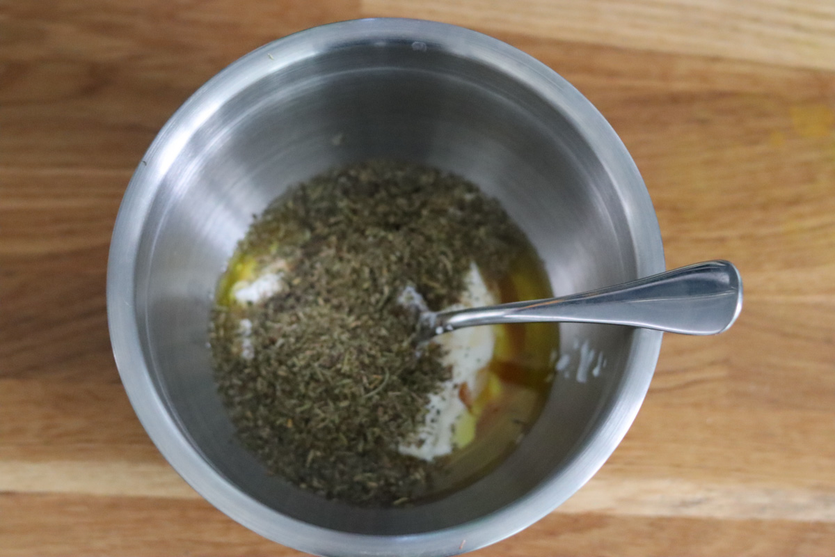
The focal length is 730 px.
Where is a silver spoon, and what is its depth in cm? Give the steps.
Pixel: (623, 303)
Edge pixels: (421, 321), (742, 293)
Span in pixels = sqrt((742 - 421)**2 + (321 - 293)**2) = 322 px
True span ~ 9.1 cm
Distance from the camera = focal length * true span / span in pixels = 730 * 9.1 / 322 = 20.6 cm
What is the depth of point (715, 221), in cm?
28.0
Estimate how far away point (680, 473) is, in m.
0.26
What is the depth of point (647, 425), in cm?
26.5
